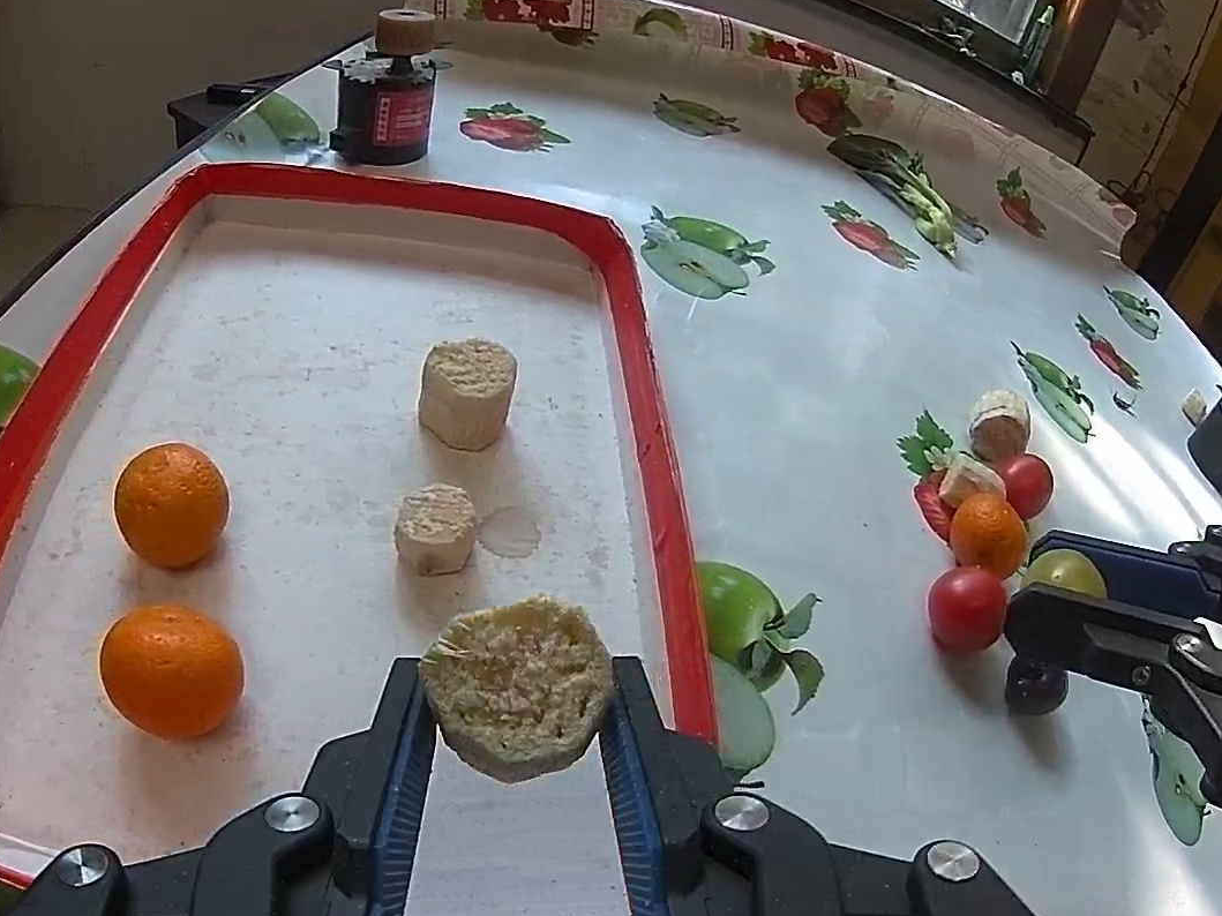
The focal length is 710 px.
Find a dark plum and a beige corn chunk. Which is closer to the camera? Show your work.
Dark plum: pixel (1034, 691), depth: about 20.2 cm
Beige corn chunk: pixel (515, 703), depth: about 10.1 cm
Comparison: 10.1 < 20.2
Closer: beige corn chunk
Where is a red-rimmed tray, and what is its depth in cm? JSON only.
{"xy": [658, 451], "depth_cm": 23.0}
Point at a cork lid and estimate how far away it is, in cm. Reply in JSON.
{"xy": [405, 31], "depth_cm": 33.0}
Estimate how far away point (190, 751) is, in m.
0.162
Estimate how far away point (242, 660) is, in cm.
16.6
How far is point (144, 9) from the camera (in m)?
1.193
